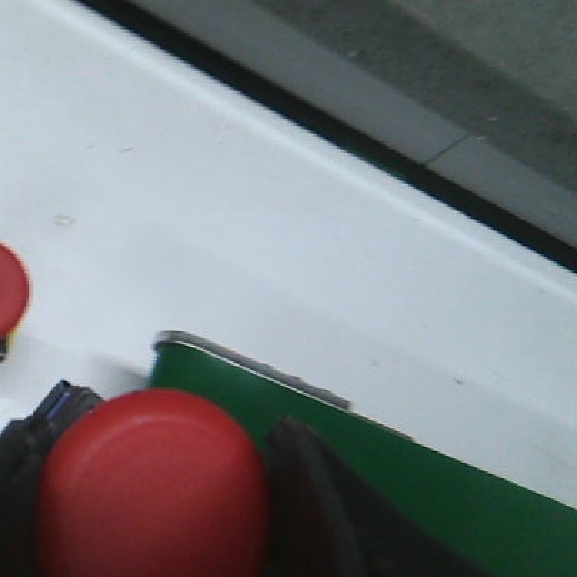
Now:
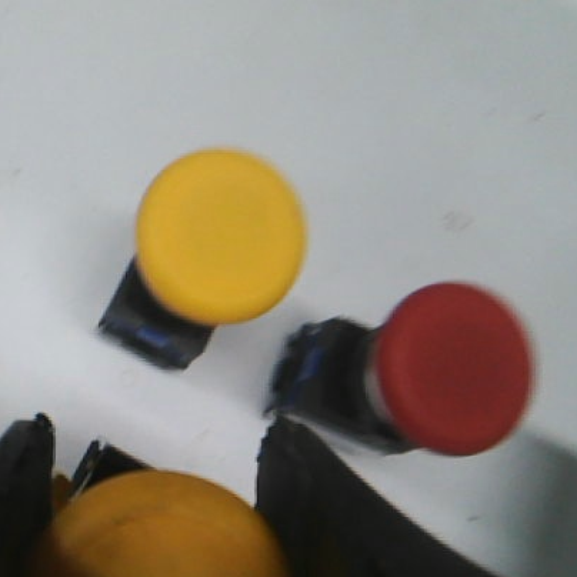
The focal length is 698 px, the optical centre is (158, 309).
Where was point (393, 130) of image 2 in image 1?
[15, 153]
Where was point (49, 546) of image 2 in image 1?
on the gripper
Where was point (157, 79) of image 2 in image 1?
out of view
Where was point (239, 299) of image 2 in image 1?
out of view
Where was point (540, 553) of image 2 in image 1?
hidden
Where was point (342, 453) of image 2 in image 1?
out of view
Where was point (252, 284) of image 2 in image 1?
out of view
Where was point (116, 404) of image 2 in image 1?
out of view
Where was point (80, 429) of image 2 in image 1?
out of view
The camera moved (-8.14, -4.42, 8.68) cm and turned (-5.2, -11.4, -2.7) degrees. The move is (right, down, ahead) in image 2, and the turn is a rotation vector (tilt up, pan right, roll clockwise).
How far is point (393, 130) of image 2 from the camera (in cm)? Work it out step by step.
Same point in image 1: (15, 153)
Lens distortion: small
Corrected for the turn = (15, 153) rotated by (5.2, 11.4, 2.7) degrees = (163, 85)
Disparity in x = 163 − 393 = -230 px
Pixels from centre = 163 − 158 = 5 px
Depth = (focal length × move right − pixels from centre × move ahead) / disparity = (698 × (-8.14) − 5 × 8.68) / (-230) = (-5681.72 − 43.4) / (-230) = -5725.12 / (-230) = 24.9 cm
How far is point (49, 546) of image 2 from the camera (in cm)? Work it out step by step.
Same point in image 1: it moves with the camera, so can't triangulate
Estimated depth ≈ 10.6 cm
